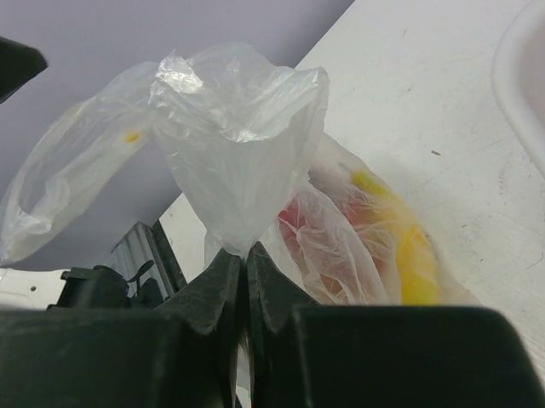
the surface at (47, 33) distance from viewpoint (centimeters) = 56.2
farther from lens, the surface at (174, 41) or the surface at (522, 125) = surface at (174, 41)
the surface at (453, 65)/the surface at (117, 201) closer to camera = surface at (453, 65)
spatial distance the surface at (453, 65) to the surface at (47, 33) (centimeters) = 60.1
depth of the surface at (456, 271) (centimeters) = 34.0
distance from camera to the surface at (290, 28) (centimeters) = 74.7
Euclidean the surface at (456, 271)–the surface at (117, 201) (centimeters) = 62.2
